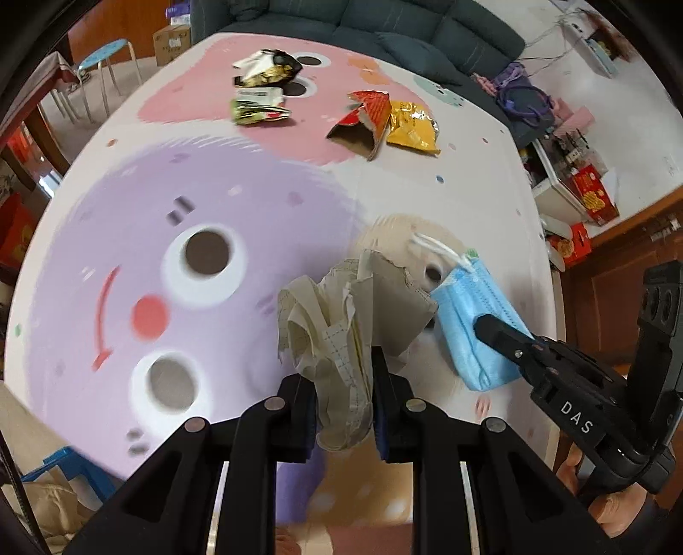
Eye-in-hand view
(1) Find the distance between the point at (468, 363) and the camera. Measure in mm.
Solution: 155 millimeters
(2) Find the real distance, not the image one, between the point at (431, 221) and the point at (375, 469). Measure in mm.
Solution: 218 millimeters
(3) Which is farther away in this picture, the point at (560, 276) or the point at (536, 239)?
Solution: the point at (560, 276)
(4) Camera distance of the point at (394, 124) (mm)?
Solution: 244 millimeters
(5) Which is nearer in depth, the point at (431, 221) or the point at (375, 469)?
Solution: the point at (375, 469)
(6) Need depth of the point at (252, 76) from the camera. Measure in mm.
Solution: 213 millimeters
